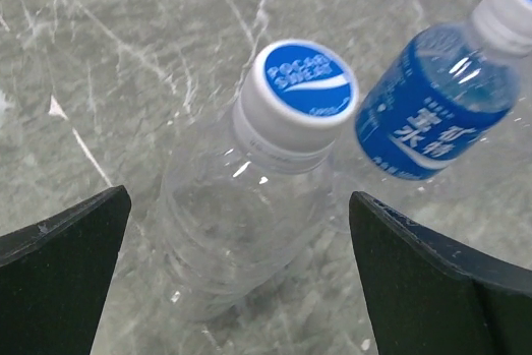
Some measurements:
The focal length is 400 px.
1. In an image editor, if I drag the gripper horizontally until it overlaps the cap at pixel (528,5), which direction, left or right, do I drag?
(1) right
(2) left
(1) right
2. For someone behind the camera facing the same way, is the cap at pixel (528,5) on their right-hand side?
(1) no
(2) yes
(2) yes
